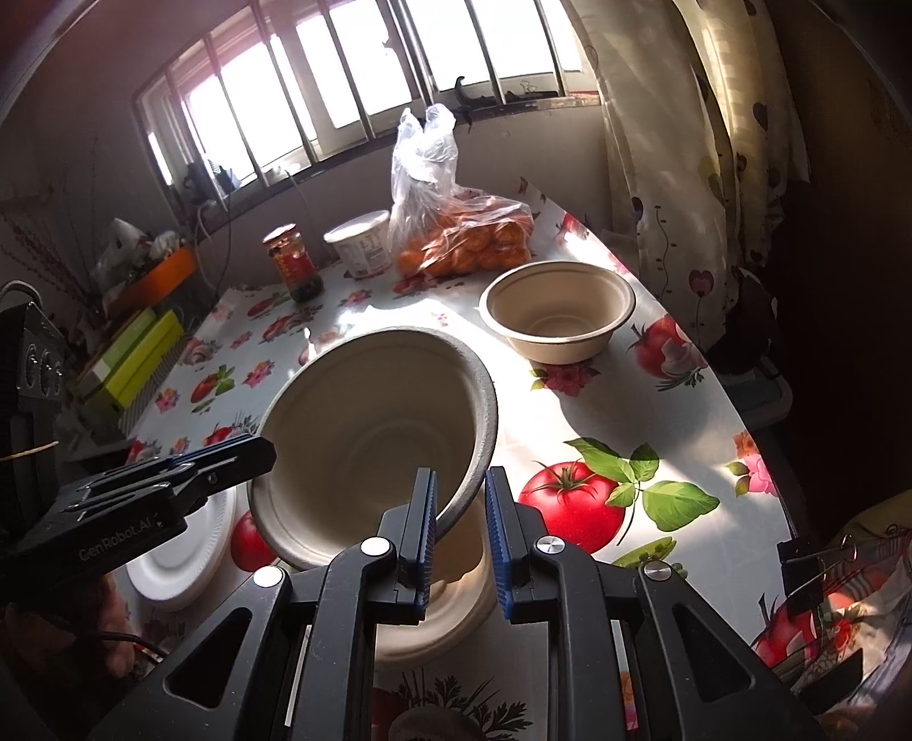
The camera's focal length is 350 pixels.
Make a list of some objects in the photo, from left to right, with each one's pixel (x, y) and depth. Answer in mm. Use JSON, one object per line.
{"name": "glass jar", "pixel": [284, 244], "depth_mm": 508}
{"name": "plastic bag of oranges", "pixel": [439, 227], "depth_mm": 463}

